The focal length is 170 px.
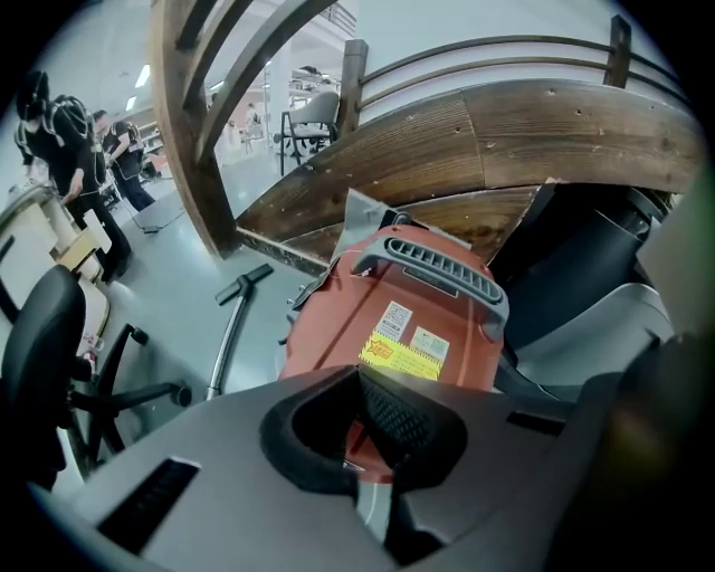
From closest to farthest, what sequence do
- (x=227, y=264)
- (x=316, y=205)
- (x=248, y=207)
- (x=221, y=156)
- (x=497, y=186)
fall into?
(x=497, y=186)
(x=316, y=205)
(x=248, y=207)
(x=227, y=264)
(x=221, y=156)

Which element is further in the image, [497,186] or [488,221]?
[488,221]

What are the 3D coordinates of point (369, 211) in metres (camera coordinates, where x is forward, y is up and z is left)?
(0.322, 0.143, -0.025)

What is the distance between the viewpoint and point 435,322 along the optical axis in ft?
0.450

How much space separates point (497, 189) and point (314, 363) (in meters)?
0.421

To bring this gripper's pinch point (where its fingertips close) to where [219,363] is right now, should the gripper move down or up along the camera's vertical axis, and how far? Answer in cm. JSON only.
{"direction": "down", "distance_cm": 22.8}

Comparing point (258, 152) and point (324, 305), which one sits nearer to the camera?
point (324, 305)

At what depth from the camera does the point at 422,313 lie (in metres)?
0.141

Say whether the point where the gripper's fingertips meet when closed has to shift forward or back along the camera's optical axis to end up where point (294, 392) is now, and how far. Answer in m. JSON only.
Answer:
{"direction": "back", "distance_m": 0.038}

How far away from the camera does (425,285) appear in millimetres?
152

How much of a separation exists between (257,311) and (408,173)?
0.684 metres

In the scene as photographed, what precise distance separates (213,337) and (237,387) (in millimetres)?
224

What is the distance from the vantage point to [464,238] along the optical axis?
356 mm

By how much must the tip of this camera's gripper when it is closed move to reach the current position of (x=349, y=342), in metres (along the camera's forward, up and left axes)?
(0.024, 0.005, 0.014)

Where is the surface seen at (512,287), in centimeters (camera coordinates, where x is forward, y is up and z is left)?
(44.5, -1.4, -51.5)

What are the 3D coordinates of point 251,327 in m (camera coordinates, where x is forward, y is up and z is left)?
(0.576, -0.170, 0.398)

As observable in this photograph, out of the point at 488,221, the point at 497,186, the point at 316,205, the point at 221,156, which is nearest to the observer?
the point at 497,186

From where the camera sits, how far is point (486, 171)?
9.53 inches

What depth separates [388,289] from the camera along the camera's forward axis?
0.496 feet

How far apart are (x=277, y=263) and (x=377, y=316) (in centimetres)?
75.7

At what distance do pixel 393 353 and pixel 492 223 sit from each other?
0.372 m

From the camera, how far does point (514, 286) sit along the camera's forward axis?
437mm

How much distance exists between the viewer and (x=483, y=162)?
0.768 ft

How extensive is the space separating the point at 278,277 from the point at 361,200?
55.9cm

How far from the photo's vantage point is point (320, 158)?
365 millimetres

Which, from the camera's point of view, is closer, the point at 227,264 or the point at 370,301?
the point at 370,301

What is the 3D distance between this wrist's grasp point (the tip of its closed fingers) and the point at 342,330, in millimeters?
36
